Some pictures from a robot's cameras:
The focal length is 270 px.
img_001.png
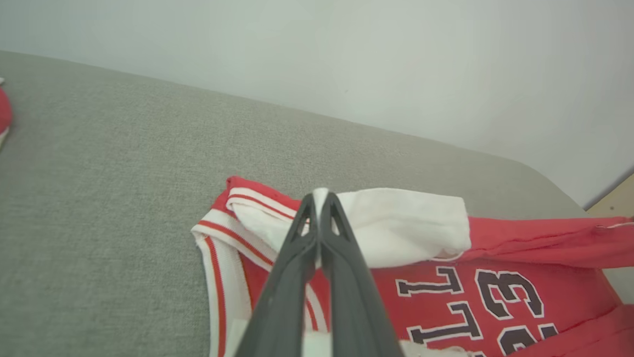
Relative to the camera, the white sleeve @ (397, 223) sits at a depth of 15 centimeters.
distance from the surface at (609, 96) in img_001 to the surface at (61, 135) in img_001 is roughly 118 centimeters
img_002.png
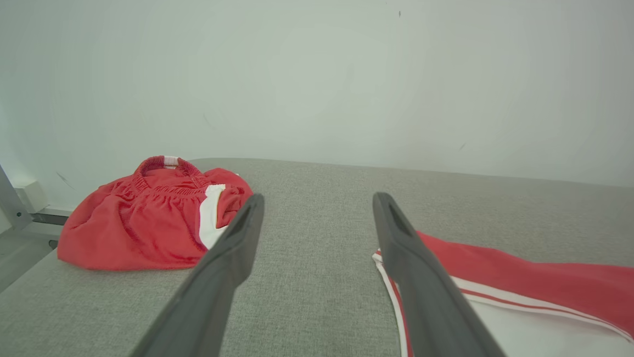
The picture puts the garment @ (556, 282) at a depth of 21 centimeters.
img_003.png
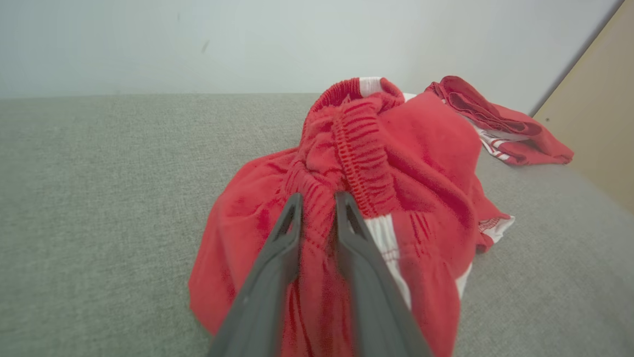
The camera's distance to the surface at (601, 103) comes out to 95 centimeters.
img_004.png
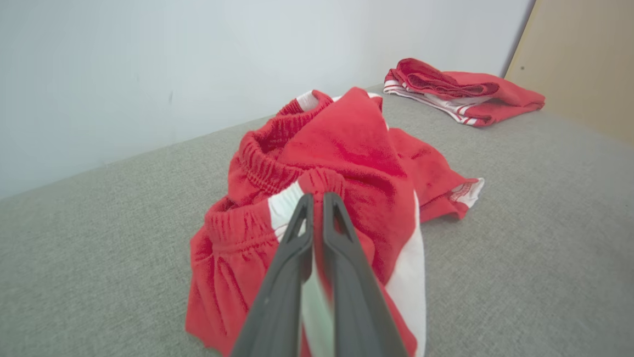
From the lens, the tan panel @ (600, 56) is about 83 centimeters away.
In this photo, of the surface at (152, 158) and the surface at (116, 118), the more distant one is the surface at (116, 118).
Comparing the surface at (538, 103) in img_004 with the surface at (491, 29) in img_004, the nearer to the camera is the surface at (538, 103) in img_004.
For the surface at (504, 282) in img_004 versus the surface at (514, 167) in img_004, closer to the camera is the surface at (504, 282) in img_004.
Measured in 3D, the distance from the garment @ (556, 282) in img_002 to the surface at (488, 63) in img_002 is 45 centimeters.
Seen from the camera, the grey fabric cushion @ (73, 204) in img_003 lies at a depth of 13 centimeters.
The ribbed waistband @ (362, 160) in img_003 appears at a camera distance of 11 centimeters.
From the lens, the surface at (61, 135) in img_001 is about 20 centimeters away.
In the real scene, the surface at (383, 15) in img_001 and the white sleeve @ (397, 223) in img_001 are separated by 47 centimeters, point to point.
